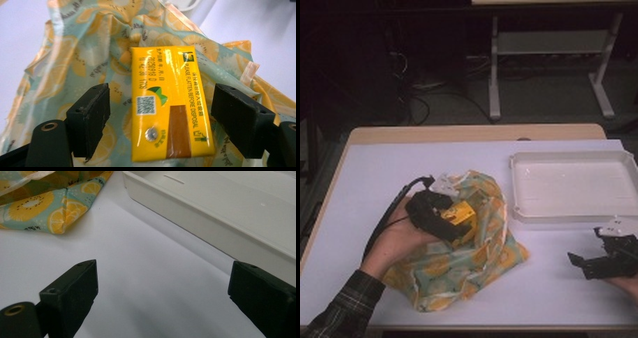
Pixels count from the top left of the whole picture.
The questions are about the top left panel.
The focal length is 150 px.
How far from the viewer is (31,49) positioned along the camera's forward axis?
218 mm

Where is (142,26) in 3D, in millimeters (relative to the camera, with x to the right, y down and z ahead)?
(-6, -60, 159)

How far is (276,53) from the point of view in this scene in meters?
0.217

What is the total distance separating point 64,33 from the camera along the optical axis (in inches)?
4.57

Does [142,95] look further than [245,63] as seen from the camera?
No

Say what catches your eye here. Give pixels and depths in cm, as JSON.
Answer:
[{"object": "yellow drink carton", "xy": [169, 100], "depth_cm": 7.9}]

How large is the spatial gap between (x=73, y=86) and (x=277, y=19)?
31.1 centimetres

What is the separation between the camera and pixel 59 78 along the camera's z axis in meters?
0.095

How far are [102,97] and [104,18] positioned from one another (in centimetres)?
7.8

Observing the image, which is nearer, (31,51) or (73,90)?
(73,90)

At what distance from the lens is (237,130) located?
0.078 metres

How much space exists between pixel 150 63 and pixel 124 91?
0.354 ft

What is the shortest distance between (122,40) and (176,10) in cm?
6.9

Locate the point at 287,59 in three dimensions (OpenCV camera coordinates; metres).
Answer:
(0.197, -0.034, 0.213)

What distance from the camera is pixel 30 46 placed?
22.0 centimetres

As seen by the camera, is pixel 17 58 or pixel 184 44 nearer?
pixel 184 44

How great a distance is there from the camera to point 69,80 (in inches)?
4.64

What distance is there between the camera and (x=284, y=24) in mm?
237
